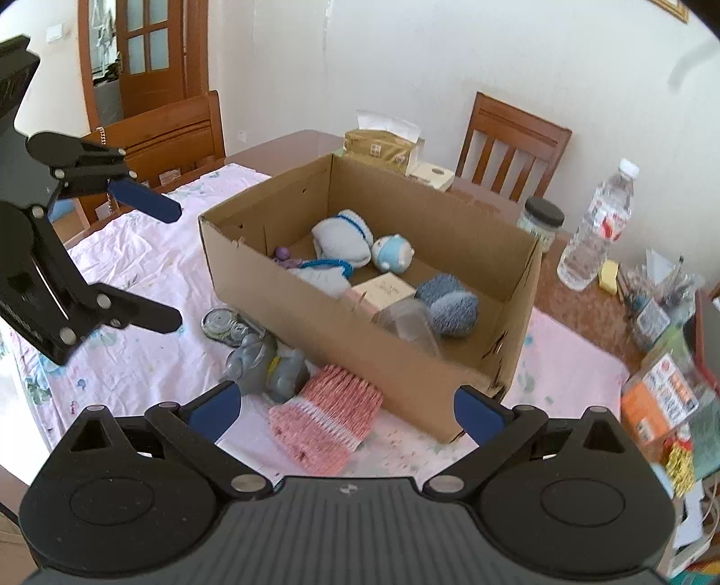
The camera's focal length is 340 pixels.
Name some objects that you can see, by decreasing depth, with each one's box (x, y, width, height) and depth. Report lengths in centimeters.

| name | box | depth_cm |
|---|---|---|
| wooden chair | [456, 92, 116, 109] | 94.2 |
| wooden chair | [76, 91, 149, 137] | 60.9 |
| tissue box | [410, 162, 45, 30] | 58.5 |
| tissue box | [344, 129, 80, 47] | 54.7 |
| yellow sponge | [598, 260, 21, 35] | 46.4 |
| glass jar | [517, 197, 48, 56] | 44.3 |
| cardboard box | [199, 155, 342, 287] | 36.4 |
| clear plastic bottle | [557, 159, 82, 132] | 34.4 |
| tissue box | [341, 273, 74, 49] | 32.6 |
| clear plastic cup | [377, 298, 65, 60] | 29.6 |
| gray plastic toy | [267, 349, 43, 54] | 26.2 |
| gray plastic toy | [219, 334, 58, 62] | 26.0 |
| red striped cloth bundle | [269, 365, 113, 111] | 23.6 |

